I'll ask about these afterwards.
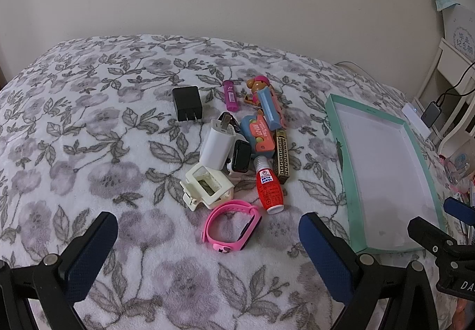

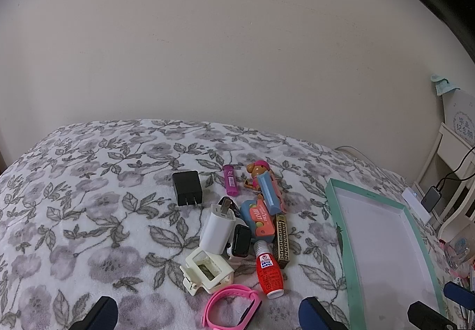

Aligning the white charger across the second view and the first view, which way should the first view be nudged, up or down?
Down.
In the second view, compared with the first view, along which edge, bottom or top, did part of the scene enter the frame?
Top.
